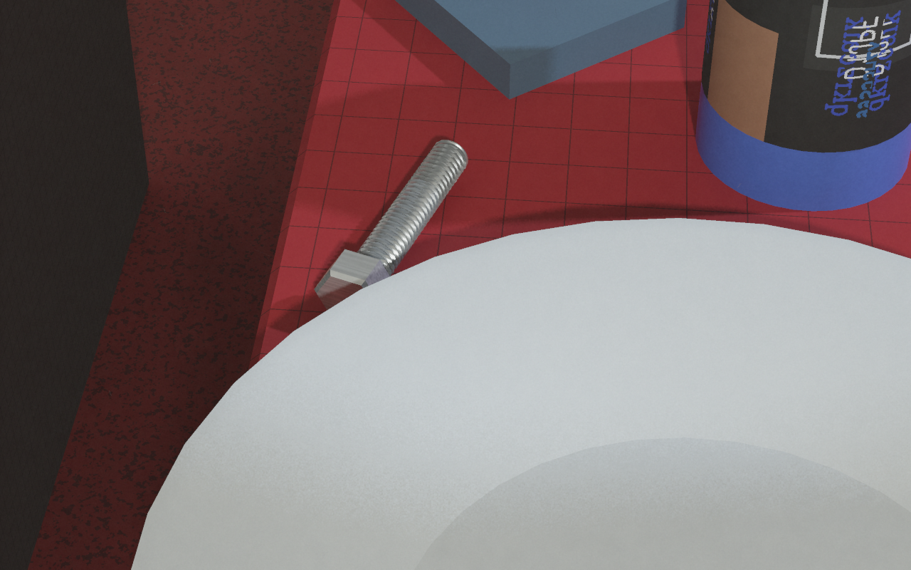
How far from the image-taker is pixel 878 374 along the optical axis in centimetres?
34.7

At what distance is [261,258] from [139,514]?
0.817 ft

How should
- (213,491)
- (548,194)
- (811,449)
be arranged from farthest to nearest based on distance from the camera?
(548,194), (811,449), (213,491)

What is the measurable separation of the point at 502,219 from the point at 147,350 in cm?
98.9

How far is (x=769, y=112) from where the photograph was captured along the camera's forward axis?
1.266ft

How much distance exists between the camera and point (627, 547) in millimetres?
328

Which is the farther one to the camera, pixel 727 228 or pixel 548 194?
pixel 548 194

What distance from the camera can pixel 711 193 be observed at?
1.321 feet

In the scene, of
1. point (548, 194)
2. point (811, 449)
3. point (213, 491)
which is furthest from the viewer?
point (548, 194)

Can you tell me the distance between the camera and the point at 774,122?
387mm

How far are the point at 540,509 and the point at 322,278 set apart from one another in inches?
2.59

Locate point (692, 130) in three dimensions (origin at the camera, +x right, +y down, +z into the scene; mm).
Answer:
(50, -32, 418)

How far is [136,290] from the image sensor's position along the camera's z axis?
1403 millimetres

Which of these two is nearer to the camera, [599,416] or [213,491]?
[213,491]

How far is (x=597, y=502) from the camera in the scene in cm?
33.6

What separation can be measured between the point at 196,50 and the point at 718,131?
1255mm

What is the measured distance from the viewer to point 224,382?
1.336 metres

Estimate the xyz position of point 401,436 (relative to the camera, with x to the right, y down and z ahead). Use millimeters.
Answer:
(-9, 26, 337)

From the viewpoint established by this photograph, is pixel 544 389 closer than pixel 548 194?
Yes

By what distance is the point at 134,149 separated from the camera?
4.713ft

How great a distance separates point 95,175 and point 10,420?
22.7 centimetres

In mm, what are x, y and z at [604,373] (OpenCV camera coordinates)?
(26, 16, 351)

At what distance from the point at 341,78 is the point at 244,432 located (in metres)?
0.126
